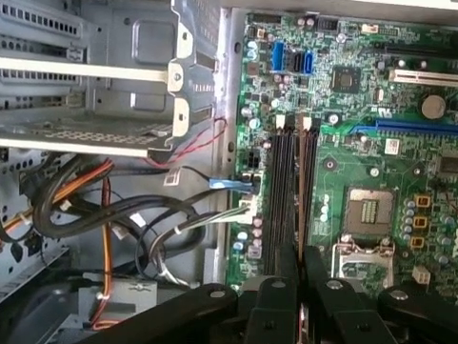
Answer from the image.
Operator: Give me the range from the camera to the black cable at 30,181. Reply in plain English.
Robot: It's 265 mm away.
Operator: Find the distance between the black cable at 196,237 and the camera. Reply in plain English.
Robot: Roughly 336 mm from the viewpoint.
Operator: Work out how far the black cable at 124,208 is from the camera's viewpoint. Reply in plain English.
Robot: I'd estimate 275 mm.
